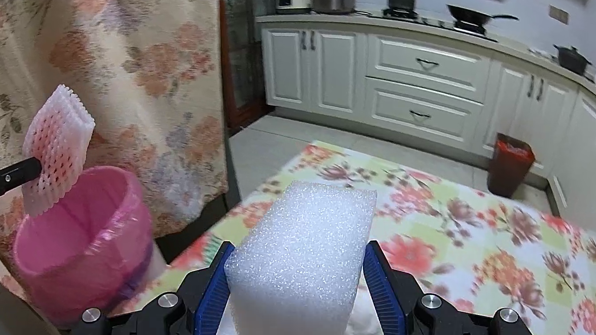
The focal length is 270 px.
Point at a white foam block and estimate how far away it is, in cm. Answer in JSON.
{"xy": [294, 273], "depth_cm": 10.1}
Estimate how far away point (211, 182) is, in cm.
68.5
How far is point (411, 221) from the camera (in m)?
0.36
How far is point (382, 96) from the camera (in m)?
1.56
